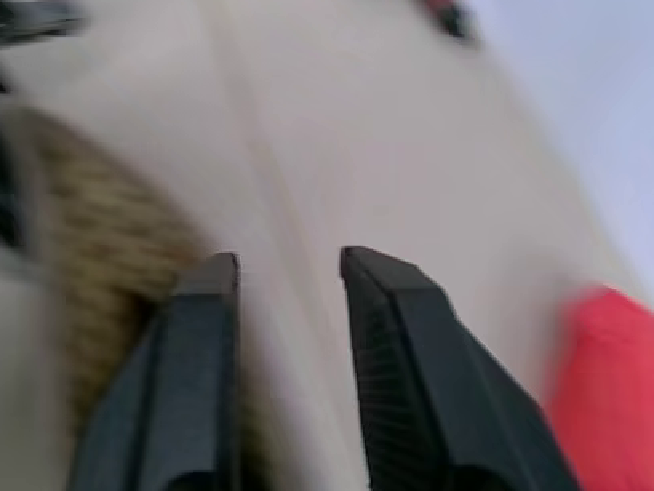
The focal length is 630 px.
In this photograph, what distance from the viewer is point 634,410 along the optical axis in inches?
15.68

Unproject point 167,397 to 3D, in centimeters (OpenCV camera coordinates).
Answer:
(-1.6, 1.5, 6.1)

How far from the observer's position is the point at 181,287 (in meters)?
0.079

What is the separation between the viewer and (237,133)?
1.298ft

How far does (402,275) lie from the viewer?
8.2 cm

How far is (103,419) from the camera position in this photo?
0.196 feet

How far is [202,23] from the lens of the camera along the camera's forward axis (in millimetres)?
439

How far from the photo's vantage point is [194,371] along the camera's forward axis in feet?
0.210

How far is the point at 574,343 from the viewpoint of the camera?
18.29 inches

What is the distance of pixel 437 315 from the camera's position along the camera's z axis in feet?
0.243

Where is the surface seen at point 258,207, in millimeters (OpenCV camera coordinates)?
(-41, -23, 369)
